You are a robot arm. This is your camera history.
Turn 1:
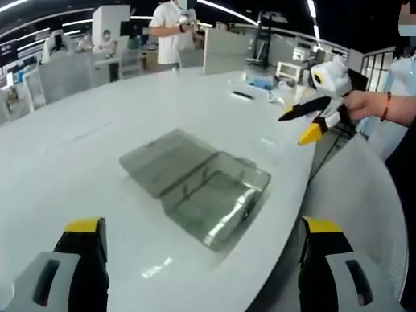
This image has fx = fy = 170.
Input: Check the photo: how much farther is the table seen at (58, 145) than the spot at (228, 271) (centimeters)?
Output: 17.2
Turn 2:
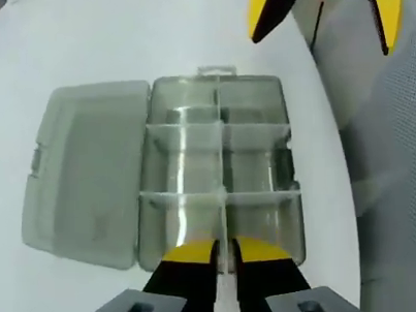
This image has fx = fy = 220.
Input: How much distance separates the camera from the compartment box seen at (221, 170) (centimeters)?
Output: 20.2
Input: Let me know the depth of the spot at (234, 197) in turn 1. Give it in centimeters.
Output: 30.8
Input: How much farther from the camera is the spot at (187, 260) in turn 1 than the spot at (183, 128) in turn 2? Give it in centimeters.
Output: 4.2
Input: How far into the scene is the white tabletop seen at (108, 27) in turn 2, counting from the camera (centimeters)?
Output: 29.3
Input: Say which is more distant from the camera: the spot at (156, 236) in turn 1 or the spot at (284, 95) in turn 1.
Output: spot at (284, 95) in turn 1
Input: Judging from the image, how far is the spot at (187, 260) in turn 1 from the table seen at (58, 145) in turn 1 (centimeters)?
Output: 48.7
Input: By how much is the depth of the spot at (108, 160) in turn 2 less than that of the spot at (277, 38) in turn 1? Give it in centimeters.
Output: 396.0
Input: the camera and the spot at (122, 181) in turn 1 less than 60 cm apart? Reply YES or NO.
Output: YES
